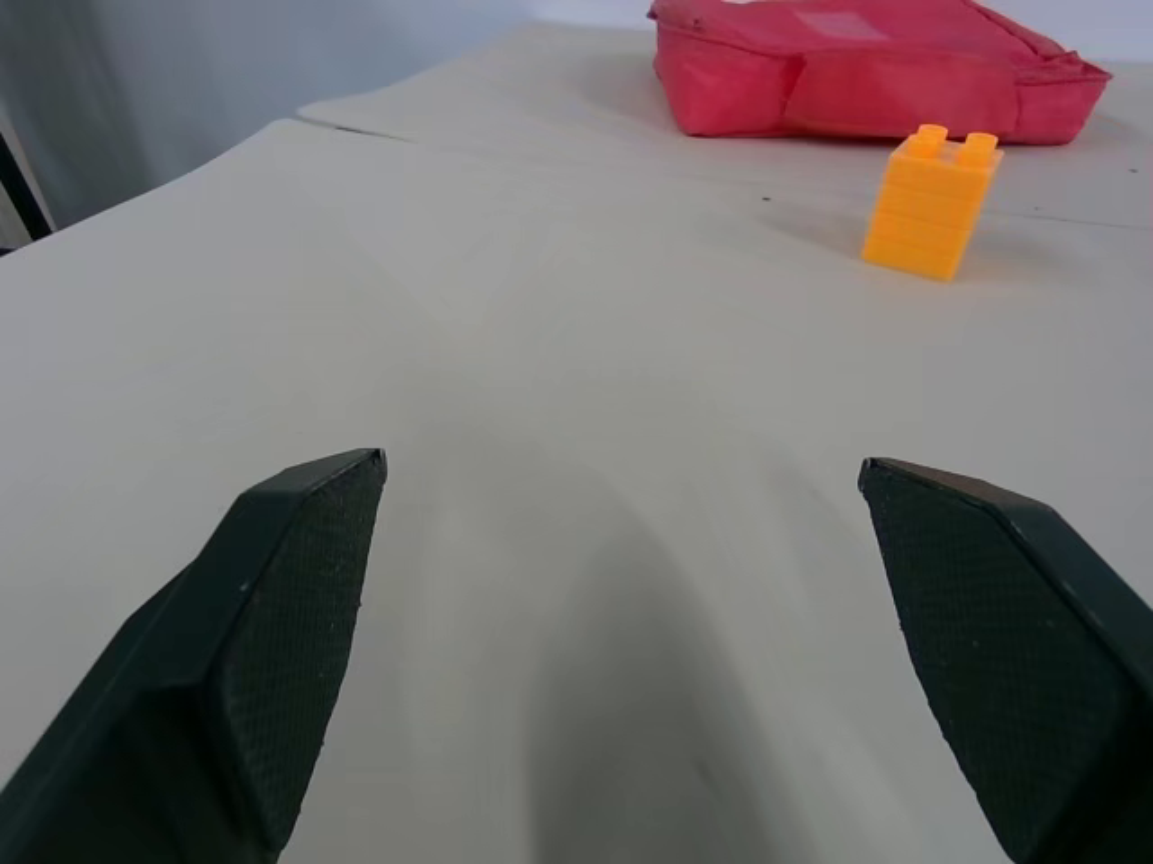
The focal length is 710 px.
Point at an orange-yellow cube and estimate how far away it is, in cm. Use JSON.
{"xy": [934, 184], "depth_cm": 24.3}
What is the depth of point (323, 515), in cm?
8.1
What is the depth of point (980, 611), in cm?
7.5
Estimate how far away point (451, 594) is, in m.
0.135
